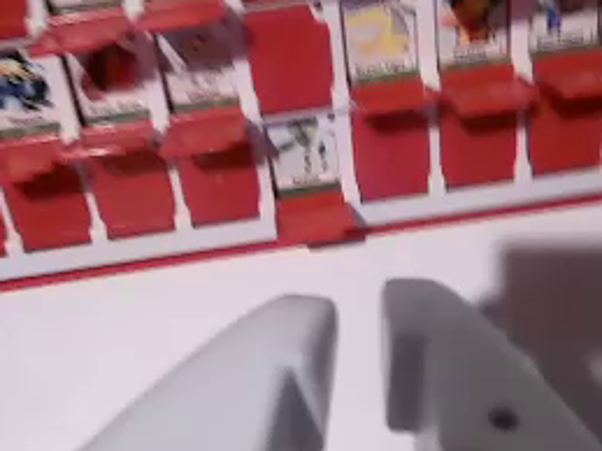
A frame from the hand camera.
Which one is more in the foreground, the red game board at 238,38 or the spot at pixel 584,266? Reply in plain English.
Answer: The closer one is the red game board at 238,38.
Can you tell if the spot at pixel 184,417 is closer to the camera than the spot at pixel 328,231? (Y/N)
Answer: Y.
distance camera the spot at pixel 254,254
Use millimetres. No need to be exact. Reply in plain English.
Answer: Around 306 millimeters.
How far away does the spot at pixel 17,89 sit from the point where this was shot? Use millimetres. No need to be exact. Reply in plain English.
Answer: The depth is 267 millimeters.
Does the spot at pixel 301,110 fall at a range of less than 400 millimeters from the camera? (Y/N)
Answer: Y.
